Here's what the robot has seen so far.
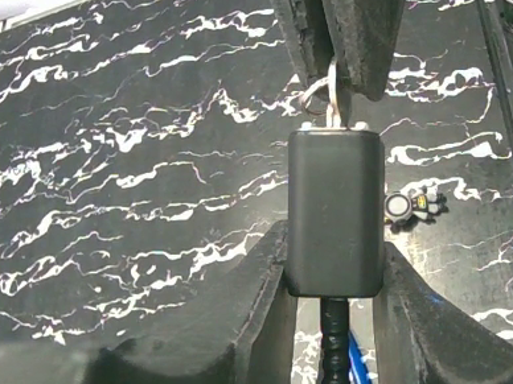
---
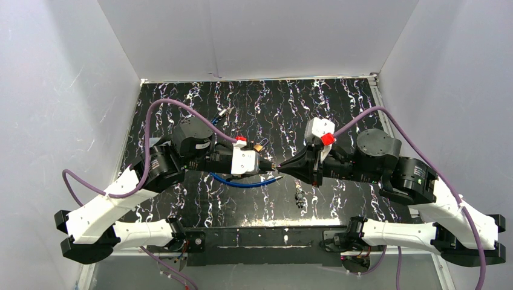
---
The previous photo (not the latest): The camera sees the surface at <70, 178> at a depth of 28.2 inches.
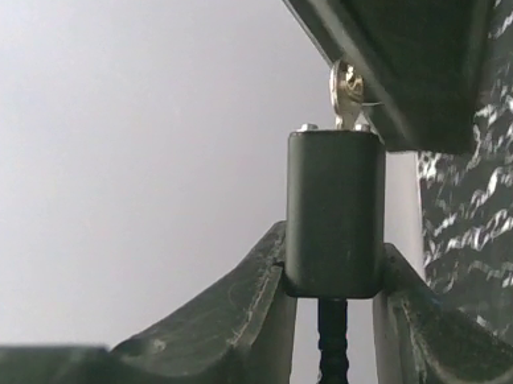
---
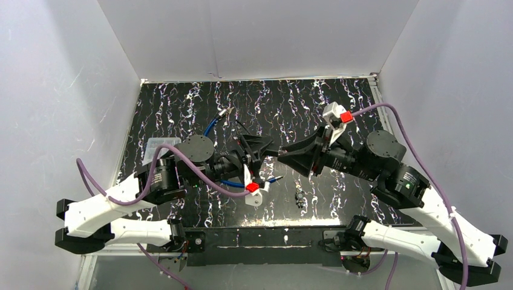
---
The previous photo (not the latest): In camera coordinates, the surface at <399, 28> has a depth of 4.2 inches.
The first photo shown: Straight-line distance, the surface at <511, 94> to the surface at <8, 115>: 25.1 inches.
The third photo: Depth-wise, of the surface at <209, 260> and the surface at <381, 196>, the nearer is the surface at <381, 196>.
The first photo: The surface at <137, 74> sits 28.6 inches from the camera.
